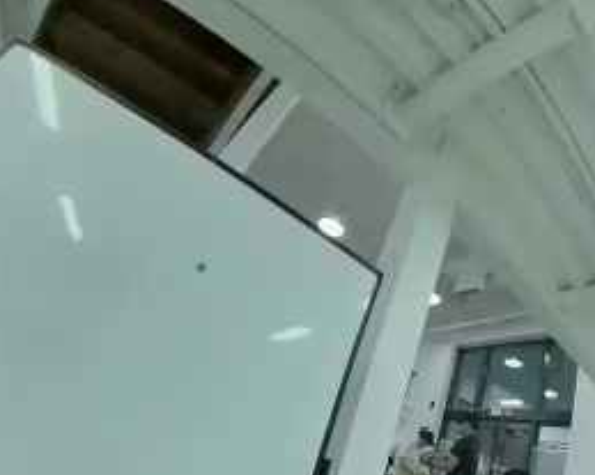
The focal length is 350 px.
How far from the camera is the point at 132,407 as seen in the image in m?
0.651

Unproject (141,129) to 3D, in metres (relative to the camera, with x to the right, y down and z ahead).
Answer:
(-0.362, -0.257, 0.870)

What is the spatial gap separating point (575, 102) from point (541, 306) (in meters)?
1.479

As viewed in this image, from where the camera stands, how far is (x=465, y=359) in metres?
4.526

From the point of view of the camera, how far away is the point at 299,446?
0.737 meters

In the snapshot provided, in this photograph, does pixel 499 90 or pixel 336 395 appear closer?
pixel 336 395

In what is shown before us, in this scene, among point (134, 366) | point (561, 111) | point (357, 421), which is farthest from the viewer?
point (561, 111)

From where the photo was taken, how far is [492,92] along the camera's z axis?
5.065ft

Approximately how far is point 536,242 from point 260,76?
77.20 inches

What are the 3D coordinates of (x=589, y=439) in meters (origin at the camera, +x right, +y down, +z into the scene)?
(3.986, 2.635, 3.094)

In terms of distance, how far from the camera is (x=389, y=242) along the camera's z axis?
5.427 feet

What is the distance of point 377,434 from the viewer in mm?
1115

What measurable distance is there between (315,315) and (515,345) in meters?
4.921

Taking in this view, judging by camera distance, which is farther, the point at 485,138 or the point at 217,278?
the point at 485,138

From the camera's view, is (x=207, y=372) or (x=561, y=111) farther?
(x=561, y=111)

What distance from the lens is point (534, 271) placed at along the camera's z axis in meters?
1.993

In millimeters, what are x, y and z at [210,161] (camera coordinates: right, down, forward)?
(-209, -183, 915)

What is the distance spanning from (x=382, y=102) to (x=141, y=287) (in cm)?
141.9

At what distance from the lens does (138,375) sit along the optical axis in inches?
26.81

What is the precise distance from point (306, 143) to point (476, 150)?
1242 millimetres

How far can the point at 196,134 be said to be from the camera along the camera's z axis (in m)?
2.100

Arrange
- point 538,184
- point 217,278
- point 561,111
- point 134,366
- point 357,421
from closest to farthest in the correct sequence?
point 134,366 < point 217,278 < point 357,421 < point 561,111 < point 538,184

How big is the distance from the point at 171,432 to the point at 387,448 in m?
0.838
